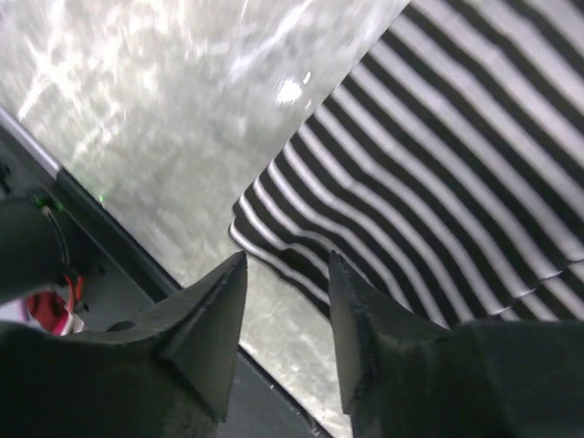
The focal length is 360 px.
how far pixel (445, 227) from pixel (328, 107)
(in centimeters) 6.7
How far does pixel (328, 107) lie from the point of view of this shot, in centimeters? 14.6
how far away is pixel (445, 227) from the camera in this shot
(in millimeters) 139
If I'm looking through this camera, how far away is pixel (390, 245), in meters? 0.151
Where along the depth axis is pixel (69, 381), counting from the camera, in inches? 1.7
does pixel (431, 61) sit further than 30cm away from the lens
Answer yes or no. no
